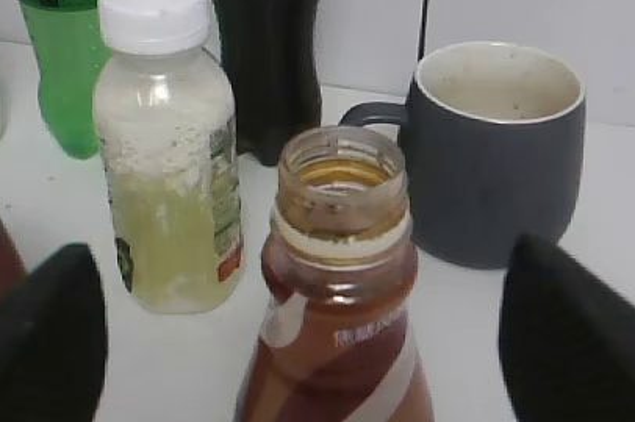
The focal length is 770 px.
What's the planar correction from the current tool axis to the coffee bottle at (337, 375)? A rough figure will do. Reply in plain English.

Needs 0 inches to the right and 2 inches down to point at the coffee bottle at (337, 375).

